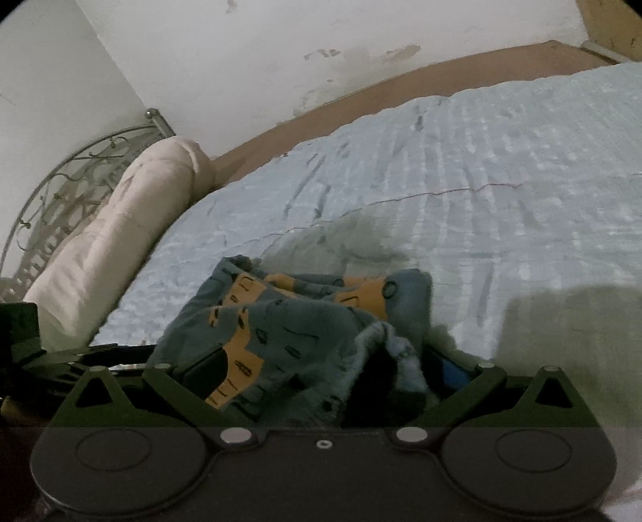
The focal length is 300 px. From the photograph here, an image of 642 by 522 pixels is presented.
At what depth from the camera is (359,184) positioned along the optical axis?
12.05 inches

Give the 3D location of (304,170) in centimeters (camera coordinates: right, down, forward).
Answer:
(-3.3, -16.3, 44.3)

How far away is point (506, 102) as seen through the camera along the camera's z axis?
26.7 centimetres

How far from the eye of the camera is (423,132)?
1.008 feet

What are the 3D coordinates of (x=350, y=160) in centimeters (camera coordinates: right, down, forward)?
(3.2, -14.8, 36.3)

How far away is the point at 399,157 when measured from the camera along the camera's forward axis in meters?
0.296

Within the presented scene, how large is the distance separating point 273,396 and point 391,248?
131 millimetres

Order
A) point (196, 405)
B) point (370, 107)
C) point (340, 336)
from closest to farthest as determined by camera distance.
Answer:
point (196, 405) → point (340, 336) → point (370, 107)

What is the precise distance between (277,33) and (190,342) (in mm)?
1393

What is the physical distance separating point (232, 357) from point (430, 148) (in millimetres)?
266

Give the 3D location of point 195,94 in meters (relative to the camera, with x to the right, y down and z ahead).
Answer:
(-0.754, -1.051, 1.381)

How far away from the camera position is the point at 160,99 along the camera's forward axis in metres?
1.459

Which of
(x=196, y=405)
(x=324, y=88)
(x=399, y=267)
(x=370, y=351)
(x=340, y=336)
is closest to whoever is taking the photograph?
(x=196, y=405)

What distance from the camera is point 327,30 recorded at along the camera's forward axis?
0.942 metres

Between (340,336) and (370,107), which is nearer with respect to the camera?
(340,336)

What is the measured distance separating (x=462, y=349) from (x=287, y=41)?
142.7 cm

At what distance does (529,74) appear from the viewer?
1.479ft

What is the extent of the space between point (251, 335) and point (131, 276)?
0.646 m

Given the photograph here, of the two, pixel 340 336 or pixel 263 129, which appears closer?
pixel 340 336

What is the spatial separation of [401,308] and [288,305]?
0.194 feet

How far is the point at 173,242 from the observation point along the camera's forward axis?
0.610 m

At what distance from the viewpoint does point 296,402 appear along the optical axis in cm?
12.4

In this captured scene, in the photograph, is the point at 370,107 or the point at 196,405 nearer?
the point at 196,405
